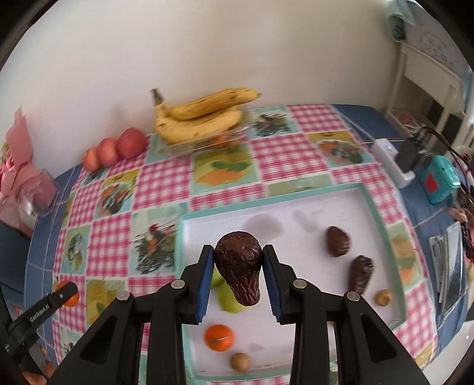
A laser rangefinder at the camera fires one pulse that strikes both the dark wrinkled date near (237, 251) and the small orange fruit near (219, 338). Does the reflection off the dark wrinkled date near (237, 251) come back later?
no
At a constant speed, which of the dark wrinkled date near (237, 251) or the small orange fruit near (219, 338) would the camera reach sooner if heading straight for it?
the dark wrinkled date
